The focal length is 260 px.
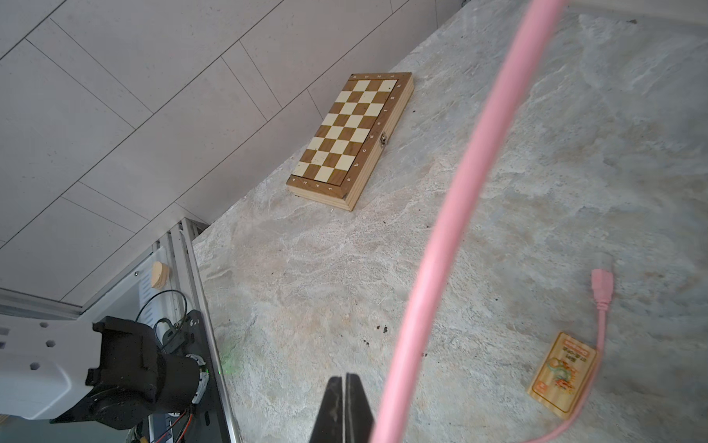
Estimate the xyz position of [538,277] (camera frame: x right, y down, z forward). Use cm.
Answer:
(18.8, 5.5, 27.4)

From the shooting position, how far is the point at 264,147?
0.546 metres

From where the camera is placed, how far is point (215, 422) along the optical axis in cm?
30.3

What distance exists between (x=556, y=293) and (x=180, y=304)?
52.2cm

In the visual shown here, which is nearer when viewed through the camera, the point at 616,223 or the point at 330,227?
the point at 616,223

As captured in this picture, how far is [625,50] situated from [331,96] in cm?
43.9

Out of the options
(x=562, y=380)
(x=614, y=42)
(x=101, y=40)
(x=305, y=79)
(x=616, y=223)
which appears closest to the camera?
(x=562, y=380)

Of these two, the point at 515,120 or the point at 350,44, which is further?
the point at 350,44

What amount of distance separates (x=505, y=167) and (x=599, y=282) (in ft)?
0.499

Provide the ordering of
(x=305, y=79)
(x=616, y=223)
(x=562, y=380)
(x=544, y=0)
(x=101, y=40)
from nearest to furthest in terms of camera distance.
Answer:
(x=544, y=0), (x=562, y=380), (x=616, y=223), (x=101, y=40), (x=305, y=79)

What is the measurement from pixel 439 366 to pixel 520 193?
0.684 ft

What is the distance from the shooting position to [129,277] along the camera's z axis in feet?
1.652

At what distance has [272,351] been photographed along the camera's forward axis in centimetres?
33.3

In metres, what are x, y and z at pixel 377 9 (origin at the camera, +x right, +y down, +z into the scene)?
(0.041, -0.364, 0.517)

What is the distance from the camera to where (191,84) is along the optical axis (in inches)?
16.70

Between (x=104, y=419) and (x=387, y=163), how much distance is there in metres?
0.419

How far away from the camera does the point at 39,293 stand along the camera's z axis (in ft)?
1.534

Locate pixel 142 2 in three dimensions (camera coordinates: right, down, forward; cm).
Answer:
(-27.6, -26.6, 35.2)

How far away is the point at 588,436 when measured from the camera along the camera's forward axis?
0.683ft

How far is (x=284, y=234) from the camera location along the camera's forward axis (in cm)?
42.2

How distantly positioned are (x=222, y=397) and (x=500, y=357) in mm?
334

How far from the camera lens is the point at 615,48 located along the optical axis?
37.5 centimetres

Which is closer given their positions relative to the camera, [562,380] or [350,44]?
[562,380]
